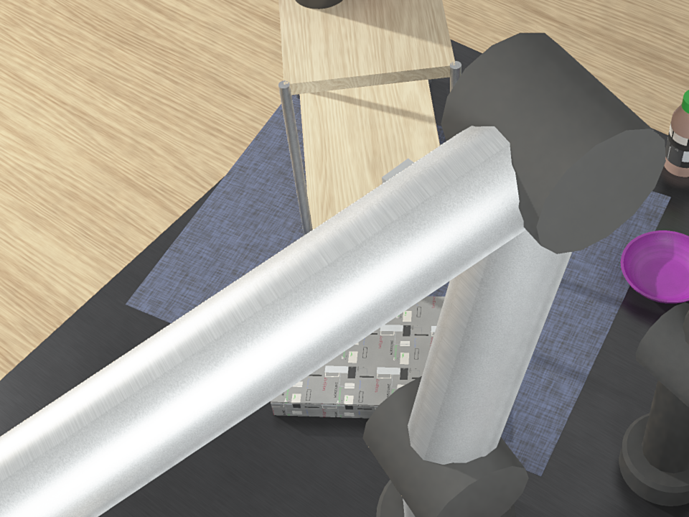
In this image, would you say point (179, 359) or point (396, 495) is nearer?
point (179, 359)

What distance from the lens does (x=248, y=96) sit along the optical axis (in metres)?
2.872

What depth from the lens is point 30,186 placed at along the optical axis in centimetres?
273.6

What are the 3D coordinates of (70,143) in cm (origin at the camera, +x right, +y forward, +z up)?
(-67.9, 281.6, 28.4)

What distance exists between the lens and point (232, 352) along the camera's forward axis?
2.239ft

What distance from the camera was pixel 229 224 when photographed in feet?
4.414

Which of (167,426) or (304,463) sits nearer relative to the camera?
(167,426)

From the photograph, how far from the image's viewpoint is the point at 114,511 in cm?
112.2

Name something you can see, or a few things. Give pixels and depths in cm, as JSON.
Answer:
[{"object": "bowl", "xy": [658, 266], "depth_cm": 125.1}]

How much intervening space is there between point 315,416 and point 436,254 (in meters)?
0.511

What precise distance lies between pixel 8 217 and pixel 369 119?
4.948 feet

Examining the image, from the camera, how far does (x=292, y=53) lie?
111.4 cm

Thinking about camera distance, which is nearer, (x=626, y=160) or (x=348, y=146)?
(x=626, y=160)

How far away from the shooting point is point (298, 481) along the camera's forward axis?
1126mm

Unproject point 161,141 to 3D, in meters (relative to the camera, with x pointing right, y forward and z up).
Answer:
(-0.451, 2.795, 0.287)

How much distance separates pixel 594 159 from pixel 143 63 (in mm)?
2451

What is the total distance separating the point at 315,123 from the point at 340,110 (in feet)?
0.125

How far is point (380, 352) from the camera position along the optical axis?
1184mm
